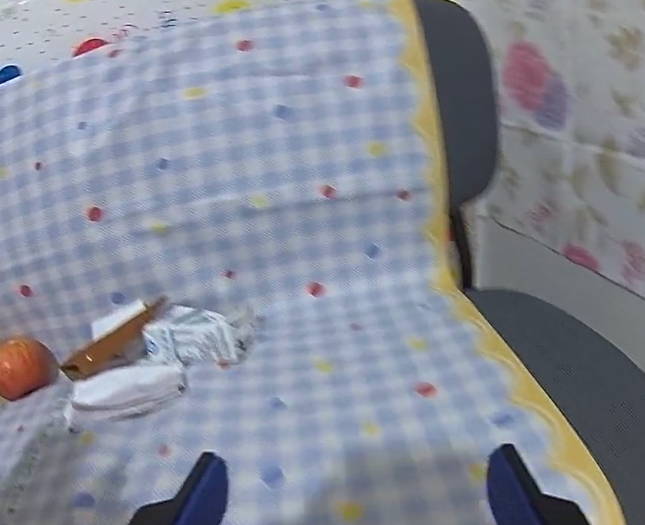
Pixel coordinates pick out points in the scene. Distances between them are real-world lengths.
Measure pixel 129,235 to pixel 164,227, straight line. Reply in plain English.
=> The 3D distance between pixel 129,235 and pixel 164,227 comes to 1.6 inches.
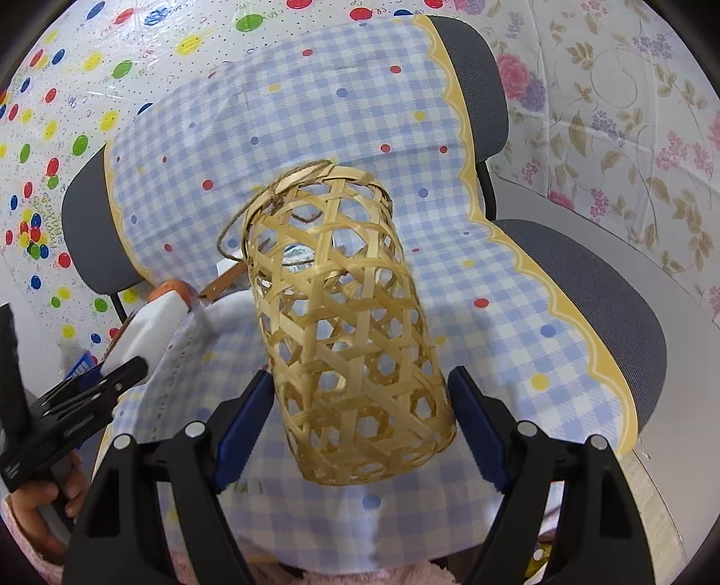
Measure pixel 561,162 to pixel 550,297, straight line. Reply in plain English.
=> The 3D distance between pixel 561,162 and pixel 550,297 comes to 15.3 inches.
